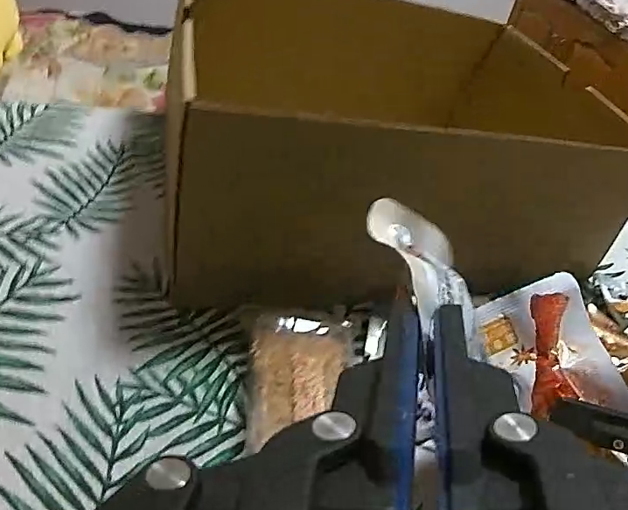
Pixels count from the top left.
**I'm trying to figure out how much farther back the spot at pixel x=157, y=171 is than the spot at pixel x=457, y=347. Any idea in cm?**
About 26.2 centimetres.

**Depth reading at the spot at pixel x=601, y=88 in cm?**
About 162.8 centimetres.

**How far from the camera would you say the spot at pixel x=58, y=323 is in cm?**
About 25.8 centimetres.

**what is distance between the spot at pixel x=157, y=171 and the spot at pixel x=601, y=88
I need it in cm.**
About 175.8 centimetres.

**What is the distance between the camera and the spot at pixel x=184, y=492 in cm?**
About 7.3 centimetres.

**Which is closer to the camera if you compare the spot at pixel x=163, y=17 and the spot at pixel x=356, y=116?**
The spot at pixel x=356, y=116.

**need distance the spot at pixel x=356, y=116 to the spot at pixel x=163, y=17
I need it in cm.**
About 171.4 centimetres.

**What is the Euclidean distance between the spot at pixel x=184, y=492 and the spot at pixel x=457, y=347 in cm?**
About 6.4 centimetres.

